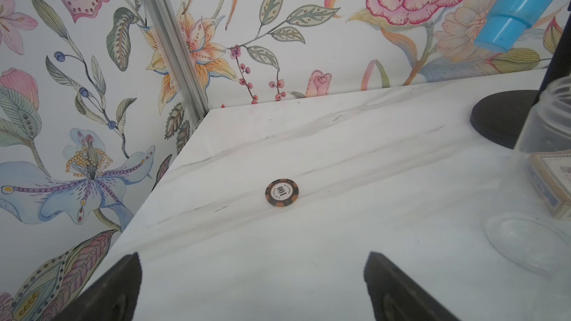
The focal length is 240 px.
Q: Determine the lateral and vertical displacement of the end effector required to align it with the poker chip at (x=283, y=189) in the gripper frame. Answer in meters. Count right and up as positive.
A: +0.036, -0.095
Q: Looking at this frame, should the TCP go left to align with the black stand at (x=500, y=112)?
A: No.
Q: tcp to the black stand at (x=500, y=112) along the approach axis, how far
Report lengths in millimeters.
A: 192
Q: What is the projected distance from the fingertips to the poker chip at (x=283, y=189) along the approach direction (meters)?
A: 0.165
